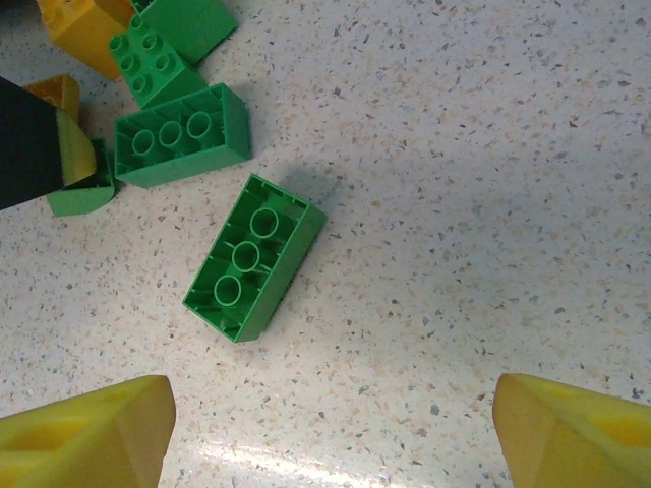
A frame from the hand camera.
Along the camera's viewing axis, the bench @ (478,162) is 161 mm out.
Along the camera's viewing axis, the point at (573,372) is 140 mm out.
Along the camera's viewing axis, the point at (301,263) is 179 mm out.
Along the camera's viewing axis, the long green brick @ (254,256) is 172 mm out.
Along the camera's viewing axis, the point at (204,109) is 192 mm out.
